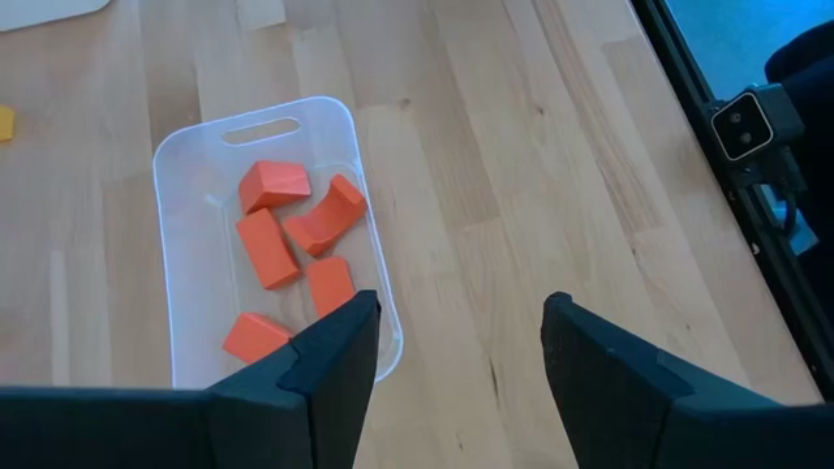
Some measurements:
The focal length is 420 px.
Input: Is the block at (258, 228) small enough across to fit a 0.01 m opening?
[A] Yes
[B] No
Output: B
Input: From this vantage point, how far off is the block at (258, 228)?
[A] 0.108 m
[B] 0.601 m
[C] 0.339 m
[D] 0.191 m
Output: C
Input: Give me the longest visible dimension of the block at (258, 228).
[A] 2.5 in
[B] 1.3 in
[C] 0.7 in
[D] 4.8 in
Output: A
